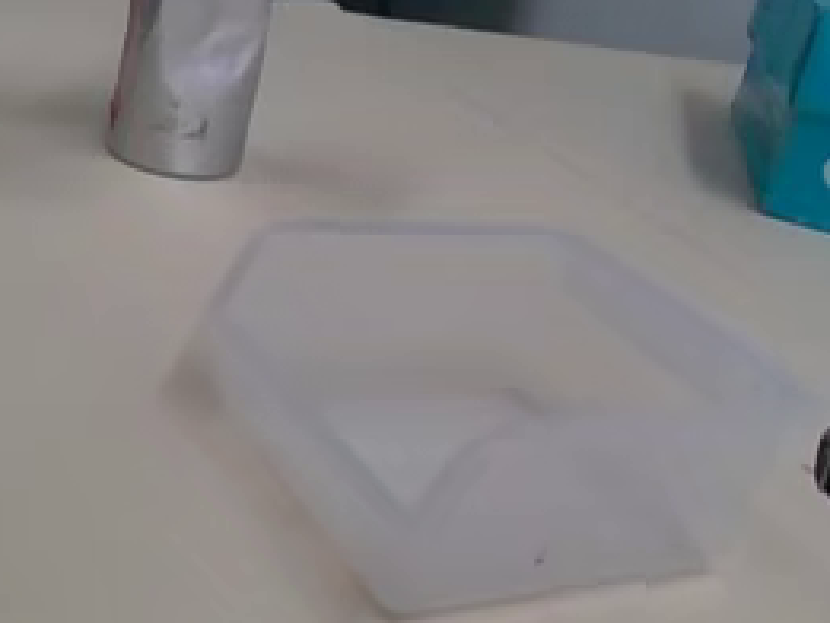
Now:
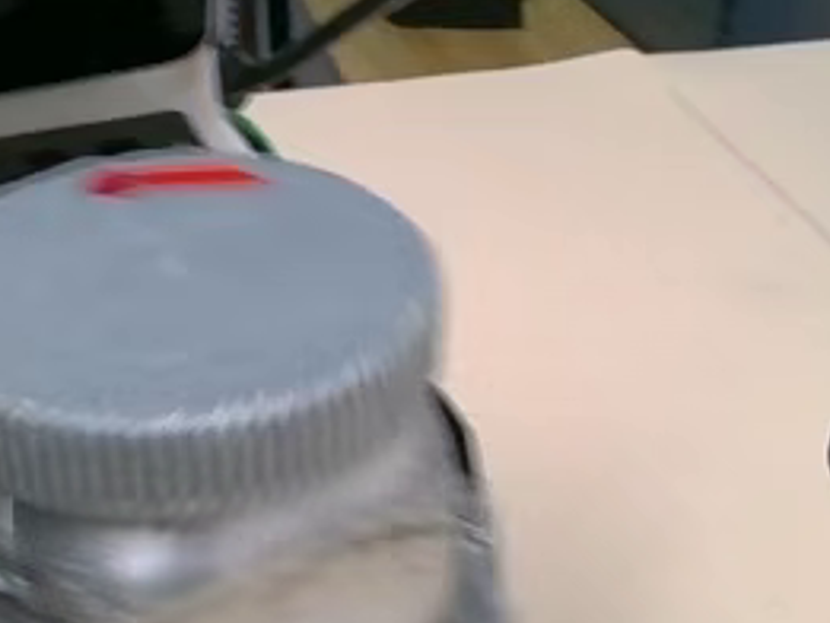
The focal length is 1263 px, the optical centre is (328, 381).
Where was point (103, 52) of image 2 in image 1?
out of view
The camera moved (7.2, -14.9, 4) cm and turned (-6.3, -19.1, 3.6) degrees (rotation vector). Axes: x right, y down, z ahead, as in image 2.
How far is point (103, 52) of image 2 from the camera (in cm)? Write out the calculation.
Match in image 1: out of view, so can't triangulate
Estimated depth ≈ 17.4 cm
